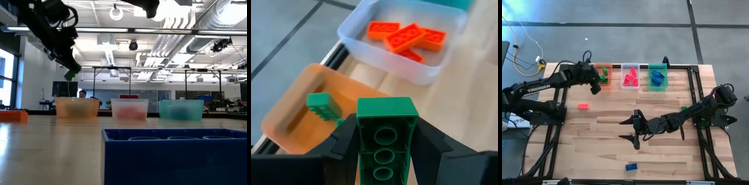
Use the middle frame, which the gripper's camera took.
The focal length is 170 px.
please estimate depth for the surface at <280, 20>
a. 182.5 cm
b. 398.2 cm
c. 869.1 cm
d. 1896.7 cm
a.
what's the real distance the green brick at <386, 139> to the surface at <369, 129>
1.1 cm
How far apart, point to point, are the surface at <263, 39> and the surface at <467, 153>?
a. 342.0 cm
b. 549.1 cm
c. 213.1 cm
c.
The green brick at <386, 139> and the surface at <263, 39>: which is further from the camera?
a. the green brick at <386, 139>
b. the surface at <263, 39>
b.
For this image, determine the depth of the surface at <467, 153>.
a. 13.0 cm
b. 9.0 cm
c. 6.2 cm
d. 4.3 cm
c.
Say the depth of the surface at <434, 89>.
a. 49.3 cm
b. 85.8 cm
c. 28.3 cm
c.
